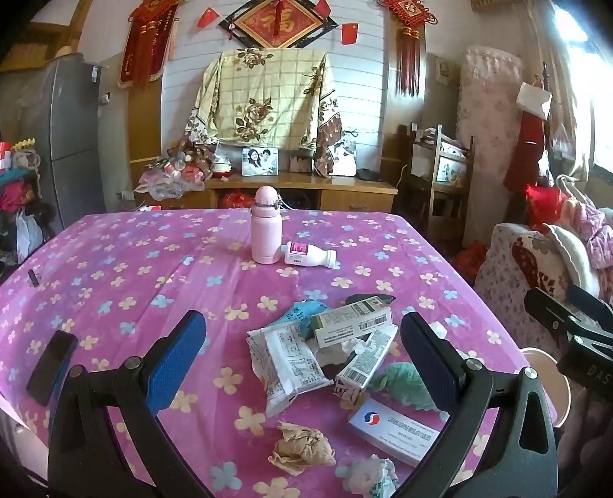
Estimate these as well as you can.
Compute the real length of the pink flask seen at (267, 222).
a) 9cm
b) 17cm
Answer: b)
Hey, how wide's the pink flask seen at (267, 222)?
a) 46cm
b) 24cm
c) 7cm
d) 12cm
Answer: c)
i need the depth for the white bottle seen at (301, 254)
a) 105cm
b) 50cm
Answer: b)
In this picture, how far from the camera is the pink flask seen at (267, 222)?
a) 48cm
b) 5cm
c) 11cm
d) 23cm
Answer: a)
